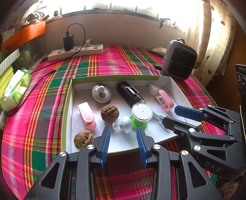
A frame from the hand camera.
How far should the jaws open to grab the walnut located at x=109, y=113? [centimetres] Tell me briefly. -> 3.0 centimetres
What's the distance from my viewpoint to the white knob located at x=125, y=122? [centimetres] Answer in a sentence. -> The depth is 13.7 centimetres.
